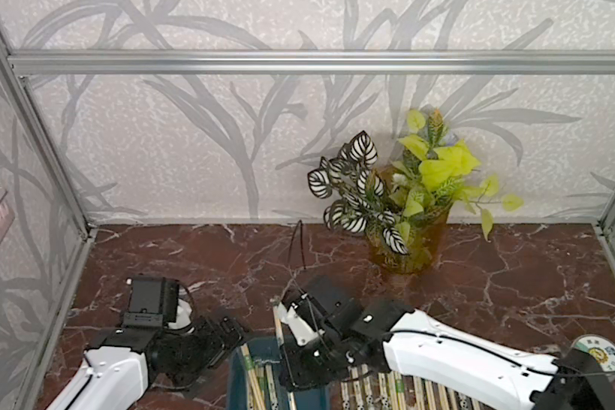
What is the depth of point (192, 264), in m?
1.16
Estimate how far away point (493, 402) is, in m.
0.55
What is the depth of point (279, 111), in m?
1.06
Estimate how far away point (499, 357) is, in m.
0.55
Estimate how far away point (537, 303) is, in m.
1.09
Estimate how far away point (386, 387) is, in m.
0.97
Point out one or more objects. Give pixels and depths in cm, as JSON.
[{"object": "green artificial plant", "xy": [428, 173], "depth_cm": 97.8}, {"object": "amber glass vase", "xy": [423, 235], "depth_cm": 118.3}, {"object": "aluminium frame crossbar back", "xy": [26, 64], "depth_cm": 94.4}]
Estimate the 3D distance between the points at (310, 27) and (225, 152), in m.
0.32
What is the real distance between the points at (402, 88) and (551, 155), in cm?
36.2
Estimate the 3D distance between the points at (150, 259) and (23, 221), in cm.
24.6
